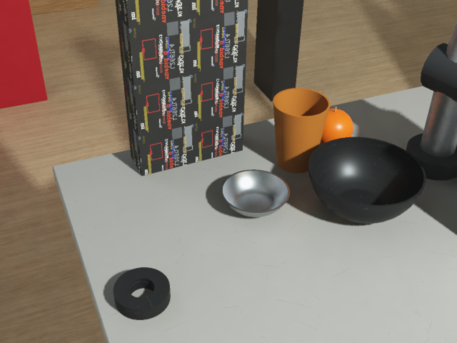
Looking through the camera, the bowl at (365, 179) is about 942 millimeters away.
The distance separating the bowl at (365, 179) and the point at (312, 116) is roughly 139 millimeters.
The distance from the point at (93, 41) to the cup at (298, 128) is 2707 millimeters.
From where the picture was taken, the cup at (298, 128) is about 908 millimeters away.
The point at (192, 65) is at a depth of 882 millimeters.
